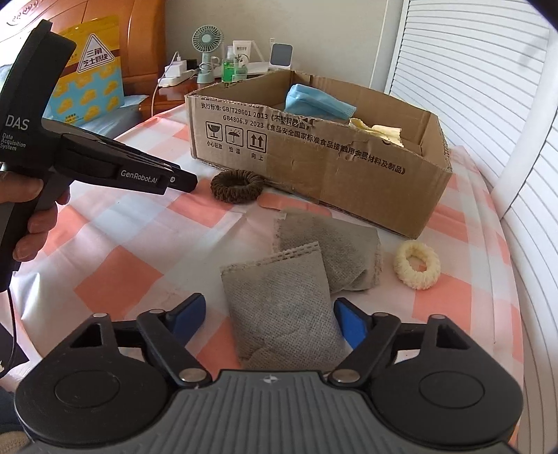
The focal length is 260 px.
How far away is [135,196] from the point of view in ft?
0.750

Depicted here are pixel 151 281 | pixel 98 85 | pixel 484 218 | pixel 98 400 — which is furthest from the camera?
pixel 98 85

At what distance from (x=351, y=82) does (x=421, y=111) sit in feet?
2.303

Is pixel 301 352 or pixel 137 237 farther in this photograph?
pixel 137 237

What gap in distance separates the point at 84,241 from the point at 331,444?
230 millimetres

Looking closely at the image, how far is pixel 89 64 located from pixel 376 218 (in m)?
0.790

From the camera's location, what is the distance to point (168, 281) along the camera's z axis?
16.5 cm

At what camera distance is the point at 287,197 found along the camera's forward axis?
23.5 cm

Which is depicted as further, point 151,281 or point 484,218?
point 484,218

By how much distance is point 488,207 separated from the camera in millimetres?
264

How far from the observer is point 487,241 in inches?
8.47

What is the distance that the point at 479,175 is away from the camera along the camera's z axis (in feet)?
1.099

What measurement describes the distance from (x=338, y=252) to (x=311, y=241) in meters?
0.019

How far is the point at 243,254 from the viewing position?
187mm

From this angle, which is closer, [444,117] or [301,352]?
[301,352]

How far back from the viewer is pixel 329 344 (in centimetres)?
12.8

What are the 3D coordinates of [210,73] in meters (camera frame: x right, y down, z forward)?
(-0.203, -0.541, 0.714)

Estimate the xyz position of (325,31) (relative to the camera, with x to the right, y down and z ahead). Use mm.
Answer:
(196, -768, 724)

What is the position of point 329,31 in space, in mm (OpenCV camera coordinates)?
(213, -768, 723)

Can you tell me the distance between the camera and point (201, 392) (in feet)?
0.176

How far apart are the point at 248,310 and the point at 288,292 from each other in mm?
26

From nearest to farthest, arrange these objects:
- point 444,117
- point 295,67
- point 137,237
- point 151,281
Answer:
point 151,281 < point 137,237 < point 444,117 < point 295,67

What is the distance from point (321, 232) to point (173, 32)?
1062 millimetres
